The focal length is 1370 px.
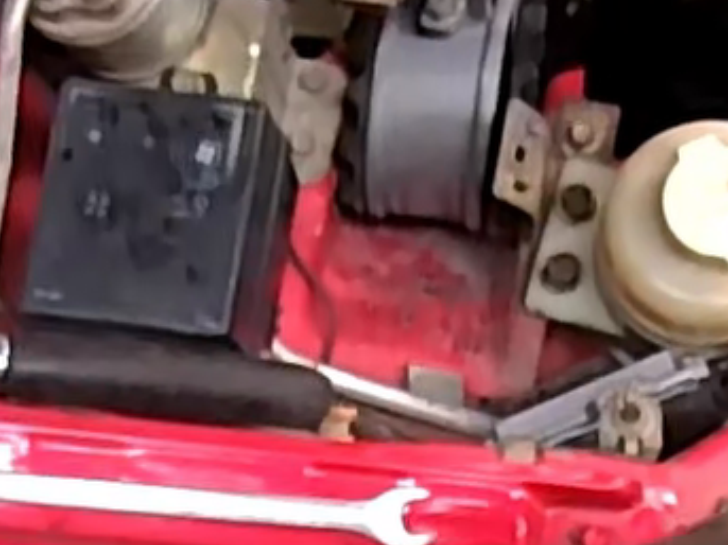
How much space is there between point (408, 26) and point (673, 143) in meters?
0.139

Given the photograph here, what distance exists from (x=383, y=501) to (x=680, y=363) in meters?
0.156

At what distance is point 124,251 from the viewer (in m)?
0.453

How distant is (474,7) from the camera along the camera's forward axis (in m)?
0.588

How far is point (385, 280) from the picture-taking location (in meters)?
0.623

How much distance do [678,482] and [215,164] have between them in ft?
0.604

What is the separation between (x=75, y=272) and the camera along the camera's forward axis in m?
0.452

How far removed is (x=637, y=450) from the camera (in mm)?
438

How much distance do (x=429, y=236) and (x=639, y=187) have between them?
0.578 feet

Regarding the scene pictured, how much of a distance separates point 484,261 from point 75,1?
0.246 metres

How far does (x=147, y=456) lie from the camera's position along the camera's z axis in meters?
0.417

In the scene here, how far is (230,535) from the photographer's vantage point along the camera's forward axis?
0.413m

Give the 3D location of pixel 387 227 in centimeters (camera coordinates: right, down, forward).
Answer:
(1.1, -2.1, 65.1)

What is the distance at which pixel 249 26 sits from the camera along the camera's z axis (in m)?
0.548

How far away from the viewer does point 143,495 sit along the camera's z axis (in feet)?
1.349

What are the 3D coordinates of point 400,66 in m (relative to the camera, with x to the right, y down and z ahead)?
(0.015, -0.085, 0.578)

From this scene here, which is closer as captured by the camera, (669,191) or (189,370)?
(189,370)

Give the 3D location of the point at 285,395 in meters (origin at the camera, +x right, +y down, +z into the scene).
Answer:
(-0.026, 0.041, 0.449)

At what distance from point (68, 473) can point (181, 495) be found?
34 mm

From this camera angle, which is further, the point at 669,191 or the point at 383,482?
the point at 669,191
